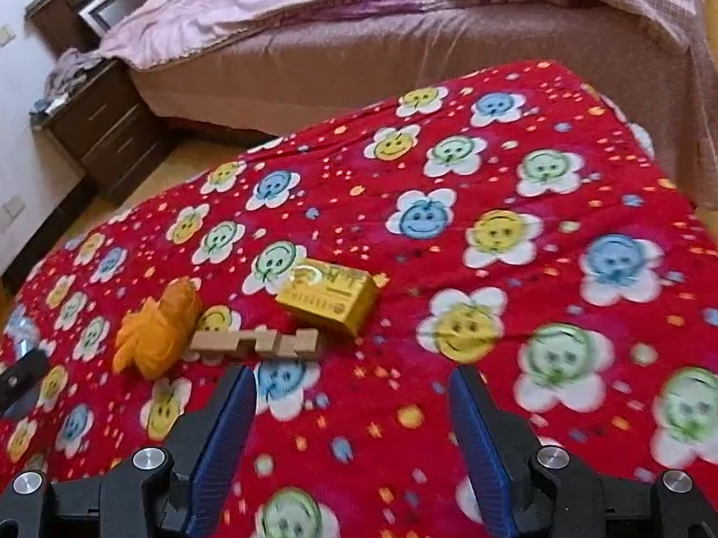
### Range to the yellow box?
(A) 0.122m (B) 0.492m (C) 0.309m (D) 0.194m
(D)

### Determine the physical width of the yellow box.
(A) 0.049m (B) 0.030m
(B)

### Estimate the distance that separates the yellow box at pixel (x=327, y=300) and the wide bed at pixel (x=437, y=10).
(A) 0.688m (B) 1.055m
(A)

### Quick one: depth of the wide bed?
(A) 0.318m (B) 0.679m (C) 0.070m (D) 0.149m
(B)

